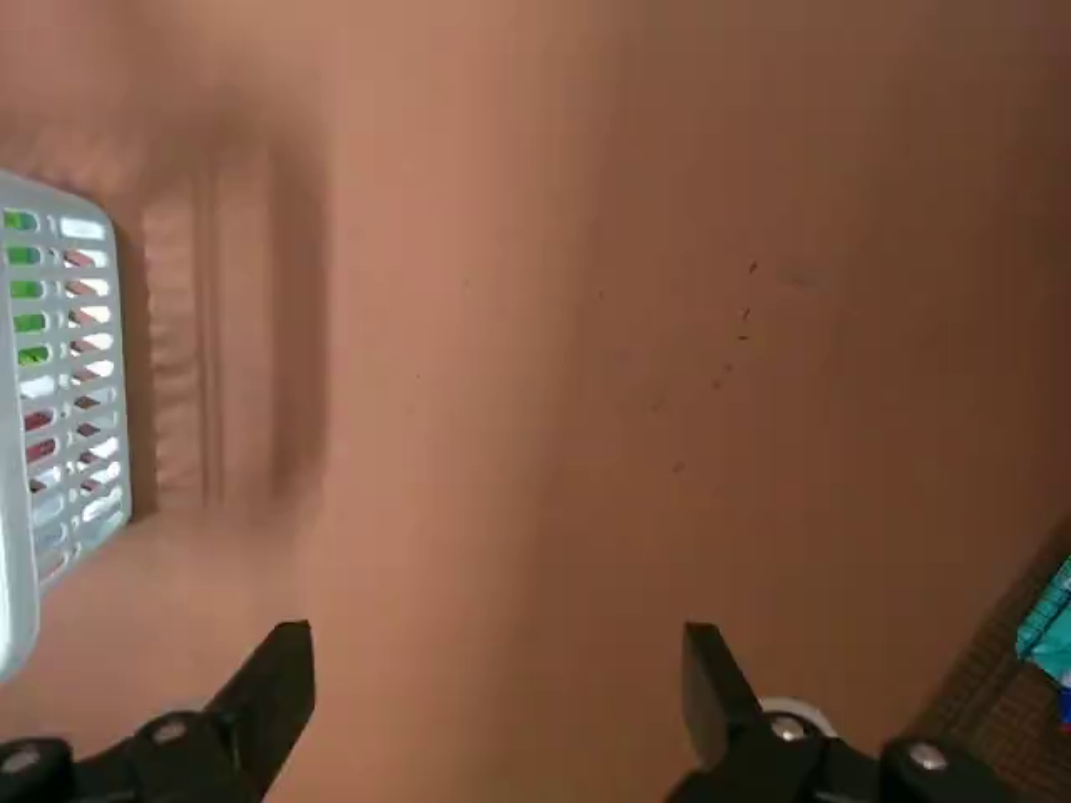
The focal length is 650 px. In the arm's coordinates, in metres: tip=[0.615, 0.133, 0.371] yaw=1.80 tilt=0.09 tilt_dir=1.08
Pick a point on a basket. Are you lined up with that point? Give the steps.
Basket: pixel (52, 385)
Spot straight below the gripper: (499, 394)
Offset right in the image ≈ -0.271 m
Offset up in the image ≈ 0.026 m
Image right, in the arm's axes = (cos(yaw), sin(yaw)) = (cos(1.80), sin(1.80)) = (-0.227, 0.974)
Image up, in the arm's axes = (-sin(yaw), cos(yaw)) = (-0.974, -0.227)
Move = offset right × image right + offset up × image up = -0.271 × (-0.227, 0.974) + 0.026 × (-0.974, -0.227) = (0.036, -0.270) m
Target = tip + move = (0.615, 0.133) + (0.036, -0.270) = (0.651, -0.137) m
Distance to move = √(0.036² + (-0.270)²) = 0.272 m
Lined up (within 0.02 m)? 0.272 ≥ 0.02, so no
